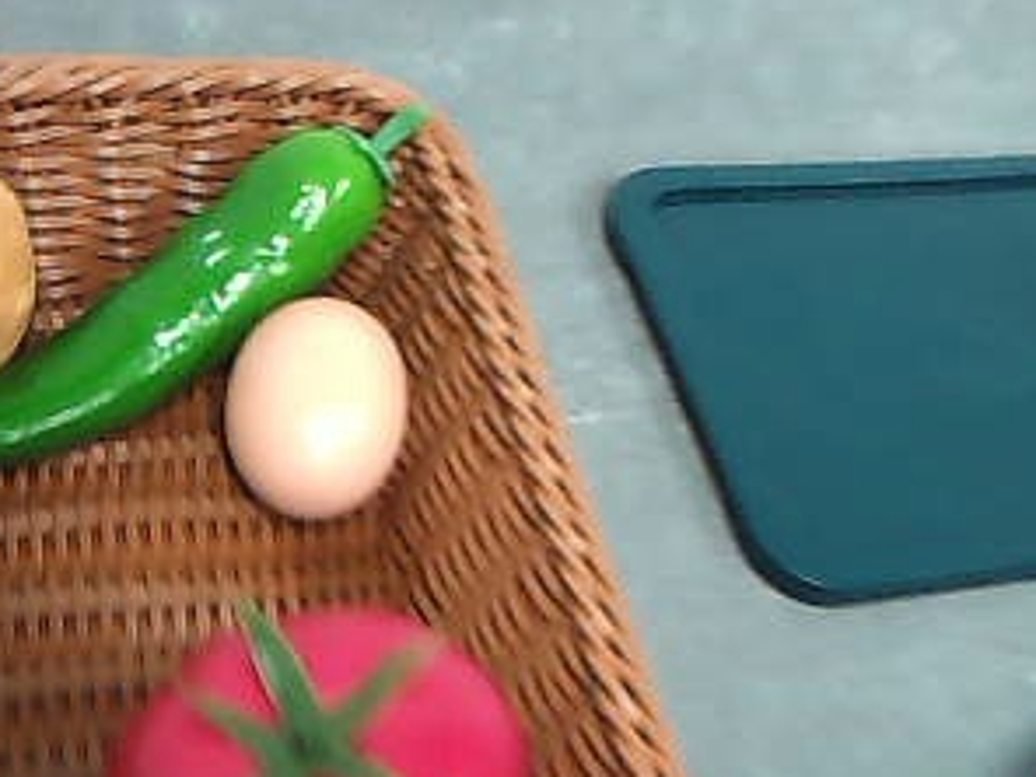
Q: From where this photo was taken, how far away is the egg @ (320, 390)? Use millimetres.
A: 371mm
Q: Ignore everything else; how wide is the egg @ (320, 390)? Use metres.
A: 0.041m
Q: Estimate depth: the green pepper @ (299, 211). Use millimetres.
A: 387mm
